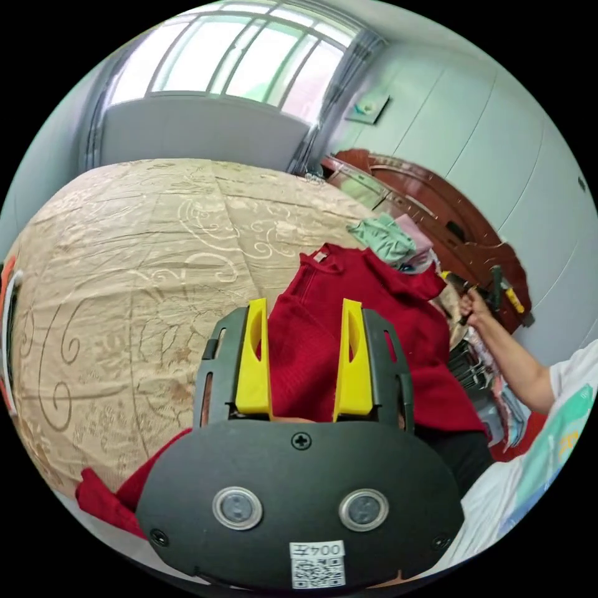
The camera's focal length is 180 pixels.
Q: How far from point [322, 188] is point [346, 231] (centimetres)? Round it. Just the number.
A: 87
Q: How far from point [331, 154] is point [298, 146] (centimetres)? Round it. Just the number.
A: 45
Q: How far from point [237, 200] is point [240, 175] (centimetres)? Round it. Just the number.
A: 51
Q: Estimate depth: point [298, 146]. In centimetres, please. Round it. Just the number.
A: 174
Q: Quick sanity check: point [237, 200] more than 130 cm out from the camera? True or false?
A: false
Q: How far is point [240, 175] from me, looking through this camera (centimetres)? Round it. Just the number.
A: 91
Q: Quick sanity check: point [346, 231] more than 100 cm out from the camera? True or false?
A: false
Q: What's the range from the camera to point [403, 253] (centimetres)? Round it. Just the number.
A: 71
